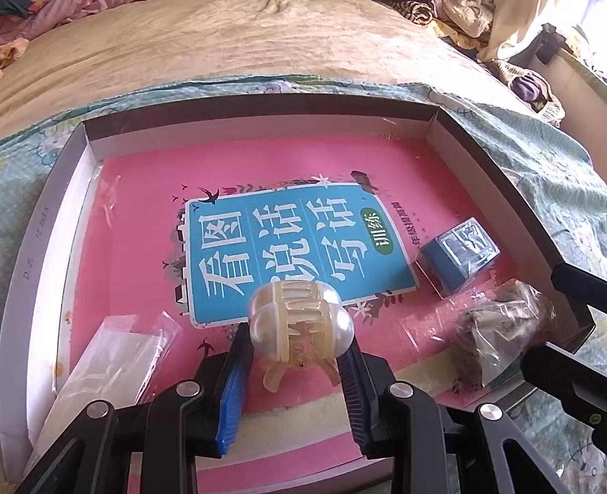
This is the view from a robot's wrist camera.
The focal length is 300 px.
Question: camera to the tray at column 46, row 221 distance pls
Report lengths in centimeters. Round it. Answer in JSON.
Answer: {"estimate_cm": 12}

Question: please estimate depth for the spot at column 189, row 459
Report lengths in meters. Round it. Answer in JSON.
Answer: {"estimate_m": 0.05}

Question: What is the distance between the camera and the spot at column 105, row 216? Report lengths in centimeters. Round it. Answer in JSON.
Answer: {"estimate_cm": 16}

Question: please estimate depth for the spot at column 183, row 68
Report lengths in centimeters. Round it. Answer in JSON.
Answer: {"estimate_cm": 30}

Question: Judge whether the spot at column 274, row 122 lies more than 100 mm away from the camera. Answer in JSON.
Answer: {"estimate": true}

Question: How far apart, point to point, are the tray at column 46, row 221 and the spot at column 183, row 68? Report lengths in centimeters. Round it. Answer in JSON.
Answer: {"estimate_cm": 27}

